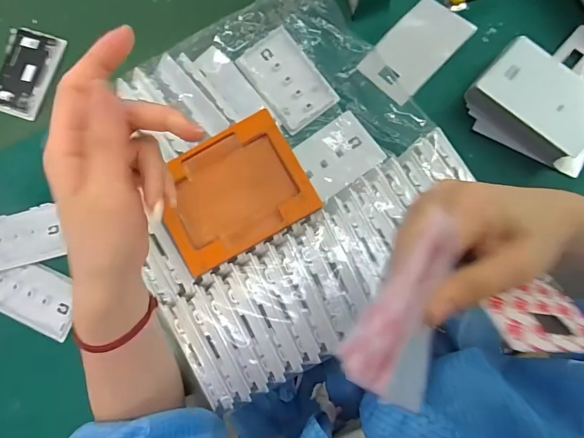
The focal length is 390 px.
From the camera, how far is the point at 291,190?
0.36 metres

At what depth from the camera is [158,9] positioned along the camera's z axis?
1.543ft

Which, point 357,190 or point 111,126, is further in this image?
point 357,190

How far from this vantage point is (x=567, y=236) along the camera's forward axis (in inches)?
8.62

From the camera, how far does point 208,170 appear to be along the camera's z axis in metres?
0.37

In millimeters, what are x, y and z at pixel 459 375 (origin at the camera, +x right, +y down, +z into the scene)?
(126, 120, 302)

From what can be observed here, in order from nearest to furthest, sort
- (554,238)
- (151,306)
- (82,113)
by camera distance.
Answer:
(82,113)
(554,238)
(151,306)

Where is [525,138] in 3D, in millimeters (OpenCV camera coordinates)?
(213, -72, 389)

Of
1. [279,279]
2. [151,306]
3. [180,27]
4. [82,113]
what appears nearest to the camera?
[82,113]

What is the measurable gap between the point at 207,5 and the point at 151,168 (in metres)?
0.33

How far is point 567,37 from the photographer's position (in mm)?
402

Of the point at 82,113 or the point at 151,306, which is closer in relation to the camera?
the point at 82,113

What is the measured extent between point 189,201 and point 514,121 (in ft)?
1.01

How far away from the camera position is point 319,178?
411mm

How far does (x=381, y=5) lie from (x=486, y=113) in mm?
156

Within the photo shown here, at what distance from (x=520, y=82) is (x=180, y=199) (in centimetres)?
32.2

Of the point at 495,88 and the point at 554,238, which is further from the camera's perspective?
the point at 495,88

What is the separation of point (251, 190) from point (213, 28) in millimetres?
171

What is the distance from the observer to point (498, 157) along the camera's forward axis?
1.333 feet

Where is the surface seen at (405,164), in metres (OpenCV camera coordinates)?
(0.100, -0.047, 0.367)

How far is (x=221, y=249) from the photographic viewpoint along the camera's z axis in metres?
0.35

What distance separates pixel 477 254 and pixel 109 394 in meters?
0.27

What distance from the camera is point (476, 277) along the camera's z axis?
195 millimetres
